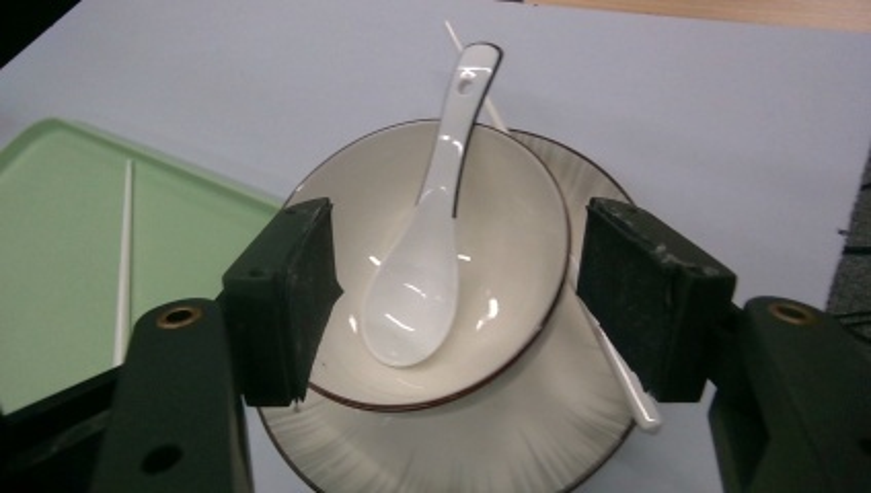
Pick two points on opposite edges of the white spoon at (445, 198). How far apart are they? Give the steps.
Physical span ≈ 13.3 cm
Edge pixels: (391, 363), (496, 48)
Span in pixels = √((496 − 391)² + (363 − 48)²) = 332 px
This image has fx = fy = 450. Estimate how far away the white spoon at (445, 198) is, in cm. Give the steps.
Distance = focal length × physical span / span in pixels = 450 × 13.3 / 332 = 18.0 cm
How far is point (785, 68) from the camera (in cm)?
23.4
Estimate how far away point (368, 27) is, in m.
0.362
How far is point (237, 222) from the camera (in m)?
0.284
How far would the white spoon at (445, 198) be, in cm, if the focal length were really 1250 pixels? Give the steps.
Distance = focal length × physical span / span in pixels = 1250 × 13.3 / 332 = 50.1 cm
